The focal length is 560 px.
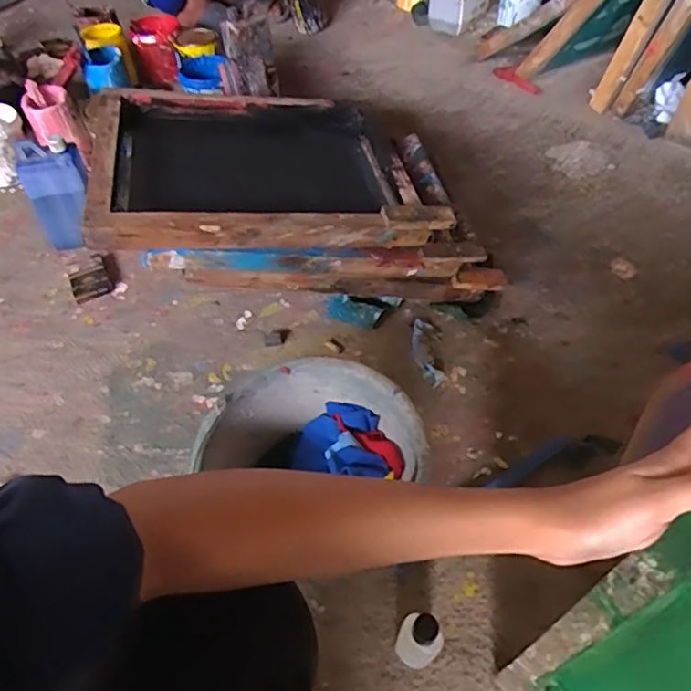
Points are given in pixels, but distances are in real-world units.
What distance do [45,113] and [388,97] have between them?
30.10 inches

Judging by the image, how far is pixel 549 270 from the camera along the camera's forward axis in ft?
3.227

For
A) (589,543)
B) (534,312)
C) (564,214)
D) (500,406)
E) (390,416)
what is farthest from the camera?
(564,214)

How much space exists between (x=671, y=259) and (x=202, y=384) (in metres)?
0.820

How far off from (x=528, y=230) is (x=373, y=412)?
1.810 feet

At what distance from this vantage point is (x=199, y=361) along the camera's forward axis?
87.8 cm

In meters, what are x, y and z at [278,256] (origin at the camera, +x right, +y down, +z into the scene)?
(-0.090, -0.122, 0.754)

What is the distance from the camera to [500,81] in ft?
4.458

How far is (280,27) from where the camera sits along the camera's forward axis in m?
1.639

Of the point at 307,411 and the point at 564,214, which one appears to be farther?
the point at 564,214

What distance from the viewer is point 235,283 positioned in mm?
802

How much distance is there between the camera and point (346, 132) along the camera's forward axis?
0.938 meters

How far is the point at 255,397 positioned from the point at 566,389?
0.457 meters

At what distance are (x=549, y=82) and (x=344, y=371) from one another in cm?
107.2

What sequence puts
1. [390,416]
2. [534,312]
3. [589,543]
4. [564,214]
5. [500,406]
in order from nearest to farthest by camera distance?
[589,543] → [390,416] → [500,406] → [534,312] → [564,214]

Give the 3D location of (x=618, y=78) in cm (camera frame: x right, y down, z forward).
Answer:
(59.1, -57.8, 119.9)

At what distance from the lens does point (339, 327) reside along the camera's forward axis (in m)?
0.905

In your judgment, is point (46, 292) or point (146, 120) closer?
point (146, 120)

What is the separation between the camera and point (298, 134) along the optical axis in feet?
2.941

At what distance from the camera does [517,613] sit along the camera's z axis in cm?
67.6

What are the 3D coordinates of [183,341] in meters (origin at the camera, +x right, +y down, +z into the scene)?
(-0.262, -0.007, 0.906)

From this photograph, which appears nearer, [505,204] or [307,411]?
[307,411]

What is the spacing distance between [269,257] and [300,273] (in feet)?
0.187
